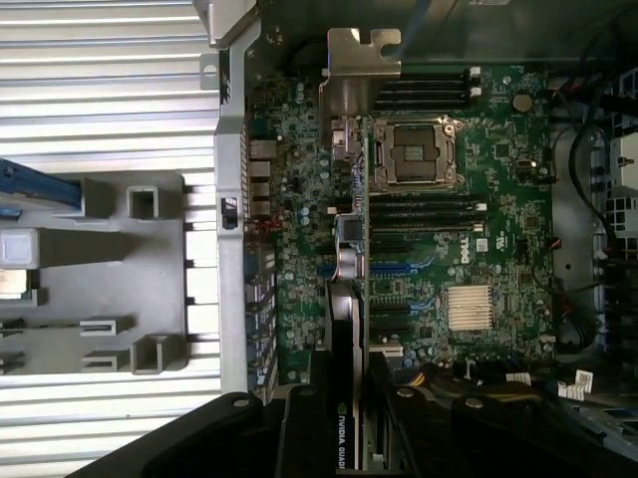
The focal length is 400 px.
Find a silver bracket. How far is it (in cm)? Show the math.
Pixel: (357, 72)
Edge pixels: (359, 114), (361, 43)
Size in the image = √((361 − 359)² + (114 − 43)²) = 71 px
Physical size ≈ 2.5 cm
Distance from the camera = focal length × physical size / size in the image = 400 × 2.5 / 71 = 14.1 cm
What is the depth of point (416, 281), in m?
0.398
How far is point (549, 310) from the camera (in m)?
0.402
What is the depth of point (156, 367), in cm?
37.4
